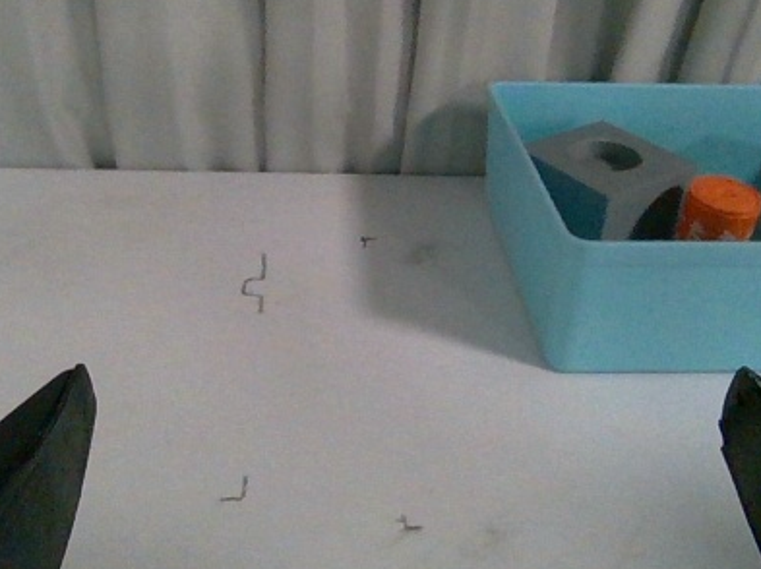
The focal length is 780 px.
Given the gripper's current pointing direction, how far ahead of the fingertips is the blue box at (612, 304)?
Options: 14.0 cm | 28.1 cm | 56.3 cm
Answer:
28.1 cm
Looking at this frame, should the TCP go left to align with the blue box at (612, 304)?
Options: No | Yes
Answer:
No
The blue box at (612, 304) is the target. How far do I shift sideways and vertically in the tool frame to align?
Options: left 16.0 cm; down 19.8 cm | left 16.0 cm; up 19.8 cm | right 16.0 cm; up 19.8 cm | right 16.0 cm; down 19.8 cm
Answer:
right 16.0 cm; down 19.8 cm
